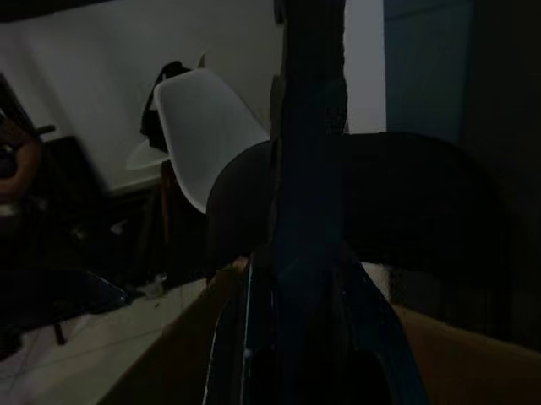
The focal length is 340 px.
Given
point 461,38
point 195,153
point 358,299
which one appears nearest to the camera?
point 358,299

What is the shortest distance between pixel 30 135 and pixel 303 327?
1.344m

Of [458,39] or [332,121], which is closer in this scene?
[332,121]

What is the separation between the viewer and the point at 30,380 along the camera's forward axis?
0.977 m

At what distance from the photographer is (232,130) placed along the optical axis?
104.7cm

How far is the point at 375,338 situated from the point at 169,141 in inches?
36.20

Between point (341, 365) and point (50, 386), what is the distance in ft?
3.851

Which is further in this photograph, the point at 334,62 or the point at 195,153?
the point at 195,153

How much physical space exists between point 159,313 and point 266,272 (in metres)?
1.123

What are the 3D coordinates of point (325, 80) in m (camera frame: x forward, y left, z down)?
(0.088, -0.014, -0.030)

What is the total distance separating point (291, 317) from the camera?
7.9 cm

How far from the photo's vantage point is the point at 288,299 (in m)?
0.080

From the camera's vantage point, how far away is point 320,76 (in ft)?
0.290

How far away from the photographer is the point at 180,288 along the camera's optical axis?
116.0cm

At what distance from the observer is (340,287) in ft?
0.251

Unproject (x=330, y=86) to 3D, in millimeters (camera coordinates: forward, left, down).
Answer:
(89, -15, -29)

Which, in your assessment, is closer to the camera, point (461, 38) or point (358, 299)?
point (358, 299)

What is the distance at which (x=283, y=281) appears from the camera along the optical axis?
8.1 centimetres

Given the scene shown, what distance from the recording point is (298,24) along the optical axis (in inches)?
3.54

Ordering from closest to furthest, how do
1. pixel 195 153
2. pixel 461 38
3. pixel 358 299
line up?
pixel 358 299
pixel 461 38
pixel 195 153

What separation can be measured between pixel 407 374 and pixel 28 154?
129.9cm

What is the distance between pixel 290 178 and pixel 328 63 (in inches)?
1.26

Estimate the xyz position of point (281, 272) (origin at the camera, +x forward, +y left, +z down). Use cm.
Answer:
(8.2, -0.3, 1.8)
